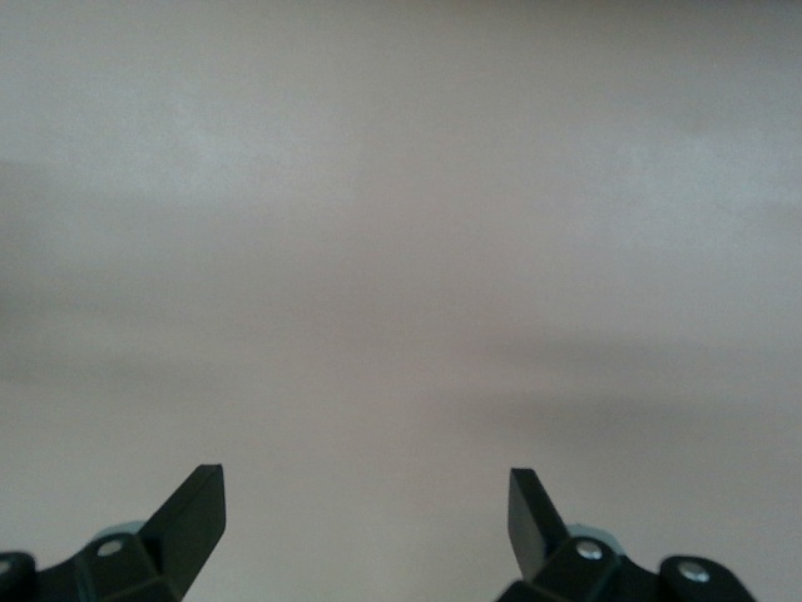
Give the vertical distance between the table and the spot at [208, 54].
0.0cm

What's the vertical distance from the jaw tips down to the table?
39.2cm

